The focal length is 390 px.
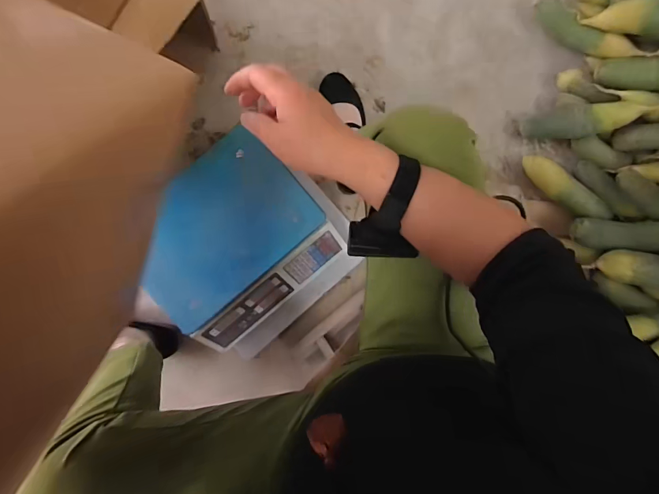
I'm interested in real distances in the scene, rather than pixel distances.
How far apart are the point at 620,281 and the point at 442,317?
562 millimetres

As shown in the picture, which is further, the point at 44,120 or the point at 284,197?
the point at 284,197

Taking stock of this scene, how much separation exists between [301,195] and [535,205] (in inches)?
20.86

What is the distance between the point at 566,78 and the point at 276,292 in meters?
0.763

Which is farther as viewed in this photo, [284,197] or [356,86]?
[356,86]

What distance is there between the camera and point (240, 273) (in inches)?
28.63

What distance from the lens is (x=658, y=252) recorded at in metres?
0.762

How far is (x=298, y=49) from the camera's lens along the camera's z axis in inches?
31.58

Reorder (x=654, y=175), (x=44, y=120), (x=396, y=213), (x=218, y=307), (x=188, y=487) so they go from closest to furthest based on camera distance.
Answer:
(x=44, y=120), (x=396, y=213), (x=188, y=487), (x=218, y=307), (x=654, y=175)

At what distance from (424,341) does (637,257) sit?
59.0cm

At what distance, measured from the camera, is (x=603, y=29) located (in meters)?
0.769

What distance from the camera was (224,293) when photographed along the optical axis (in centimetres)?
71.9

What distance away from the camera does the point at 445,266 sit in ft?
1.230

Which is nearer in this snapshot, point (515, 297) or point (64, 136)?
point (64, 136)

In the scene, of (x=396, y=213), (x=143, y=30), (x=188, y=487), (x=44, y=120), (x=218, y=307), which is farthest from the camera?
(x=218, y=307)

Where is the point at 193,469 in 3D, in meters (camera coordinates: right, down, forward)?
(-0.150, 0.246, 0.429)

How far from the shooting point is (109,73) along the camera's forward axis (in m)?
0.299

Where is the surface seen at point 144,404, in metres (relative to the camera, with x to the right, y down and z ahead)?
(-0.270, 0.230, 0.566)

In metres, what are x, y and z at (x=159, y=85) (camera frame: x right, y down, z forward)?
(-0.143, -0.136, 0.326)

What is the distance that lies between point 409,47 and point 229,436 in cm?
78.9

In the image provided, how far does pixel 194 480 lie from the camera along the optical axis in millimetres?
425

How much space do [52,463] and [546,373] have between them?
18.99 inches

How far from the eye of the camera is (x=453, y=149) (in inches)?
14.41
